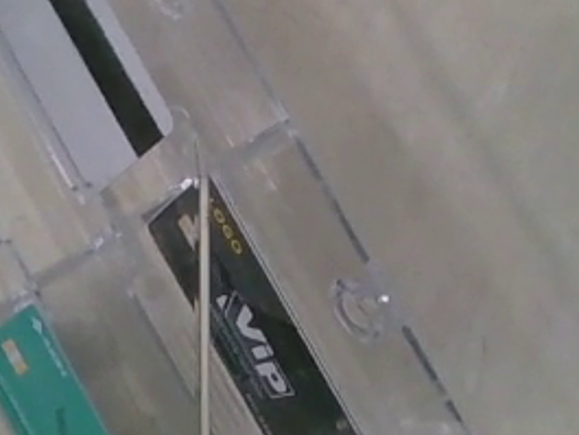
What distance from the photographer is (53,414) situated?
24.8 centimetres

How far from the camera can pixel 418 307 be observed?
31.2 centimetres

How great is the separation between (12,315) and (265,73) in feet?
0.406

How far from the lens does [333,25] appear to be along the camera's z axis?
1.054 feet

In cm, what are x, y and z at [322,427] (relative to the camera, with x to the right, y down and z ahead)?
(0.8, 5.1, 21.0)

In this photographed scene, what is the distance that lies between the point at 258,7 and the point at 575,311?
16.1 cm

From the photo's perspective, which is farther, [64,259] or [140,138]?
[64,259]

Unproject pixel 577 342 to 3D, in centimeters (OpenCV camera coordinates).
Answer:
(10.4, 4.5, 32.5)

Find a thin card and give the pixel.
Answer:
(206,344)

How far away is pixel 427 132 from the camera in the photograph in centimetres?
32.4

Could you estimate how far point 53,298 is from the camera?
0.279 metres

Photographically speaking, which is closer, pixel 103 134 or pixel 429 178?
pixel 103 134

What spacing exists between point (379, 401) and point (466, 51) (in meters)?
0.135

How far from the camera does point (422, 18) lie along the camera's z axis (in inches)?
13.02

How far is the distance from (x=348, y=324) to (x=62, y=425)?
0.110 meters

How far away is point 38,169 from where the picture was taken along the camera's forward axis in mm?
284

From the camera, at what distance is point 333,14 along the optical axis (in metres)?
0.322

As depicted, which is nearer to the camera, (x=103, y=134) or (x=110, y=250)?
(x=103, y=134)
